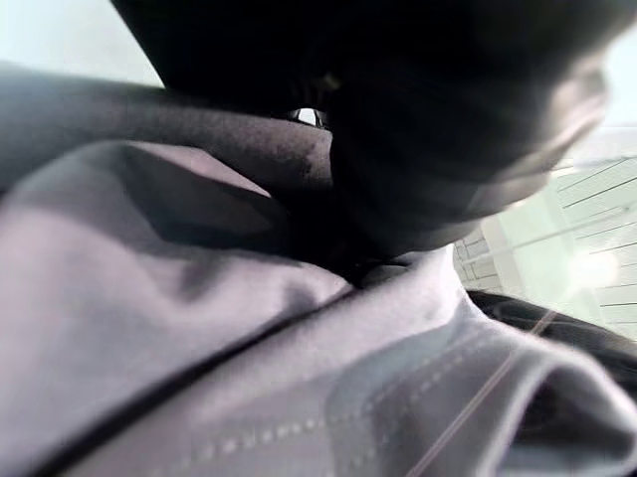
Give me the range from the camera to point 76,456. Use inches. 2.8
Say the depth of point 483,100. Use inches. 2.6
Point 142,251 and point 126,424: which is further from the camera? point 142,251
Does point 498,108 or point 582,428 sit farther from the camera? point 582,428
